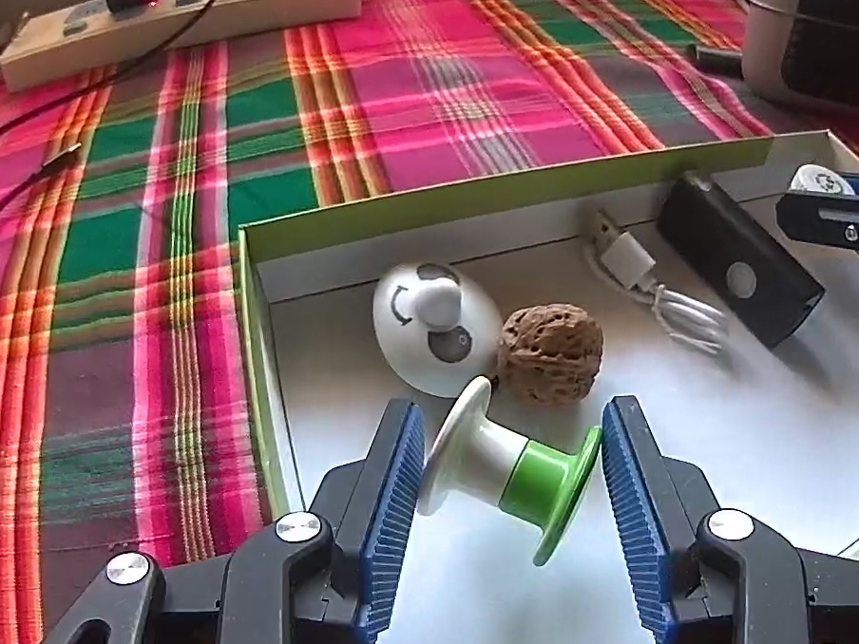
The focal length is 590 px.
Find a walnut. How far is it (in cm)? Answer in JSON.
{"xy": [549, 346], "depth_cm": 14.9}
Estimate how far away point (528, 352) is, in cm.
14.9
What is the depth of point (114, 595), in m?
0.06
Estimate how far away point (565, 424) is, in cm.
16.2
